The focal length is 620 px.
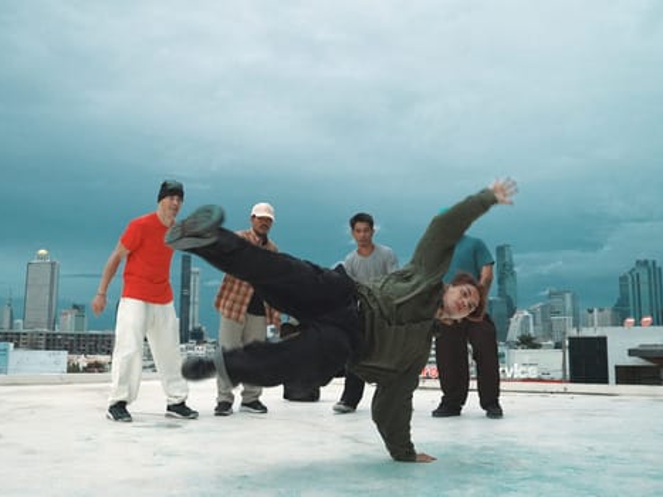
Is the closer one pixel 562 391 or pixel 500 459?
pixel 500 459

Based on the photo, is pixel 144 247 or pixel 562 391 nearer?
pixel 144 247

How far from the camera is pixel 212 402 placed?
596cm

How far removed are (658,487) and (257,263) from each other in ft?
5.82

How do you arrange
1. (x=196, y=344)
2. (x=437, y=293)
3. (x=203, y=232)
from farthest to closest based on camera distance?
(x=196, y=344) → (x=437, y=293) → (x=203, y=232)

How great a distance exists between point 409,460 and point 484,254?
235cm

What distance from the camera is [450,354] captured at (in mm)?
4938

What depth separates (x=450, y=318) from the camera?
3135 millimetres

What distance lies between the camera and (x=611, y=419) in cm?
469

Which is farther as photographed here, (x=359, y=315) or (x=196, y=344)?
(x=196, y=344)

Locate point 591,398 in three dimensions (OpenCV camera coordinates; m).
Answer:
(2.87, 1.66, 7.01)

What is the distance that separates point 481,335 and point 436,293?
83.3 inches

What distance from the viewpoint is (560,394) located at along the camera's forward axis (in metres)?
7.88

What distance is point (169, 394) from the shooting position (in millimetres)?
4510

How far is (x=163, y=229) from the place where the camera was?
4431 millimetres

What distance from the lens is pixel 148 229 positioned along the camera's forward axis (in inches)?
171

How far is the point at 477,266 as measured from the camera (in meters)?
4.84

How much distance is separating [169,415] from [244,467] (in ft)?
6.79

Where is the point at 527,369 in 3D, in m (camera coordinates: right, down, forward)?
(16.29, 10.13, 52.54)

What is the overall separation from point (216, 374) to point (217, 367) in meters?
0.05

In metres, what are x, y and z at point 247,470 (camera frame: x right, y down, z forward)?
(-0.36, 0.94, 2.62)

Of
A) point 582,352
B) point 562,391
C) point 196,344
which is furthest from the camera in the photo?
point 582,352

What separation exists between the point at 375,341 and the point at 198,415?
2.29 meters
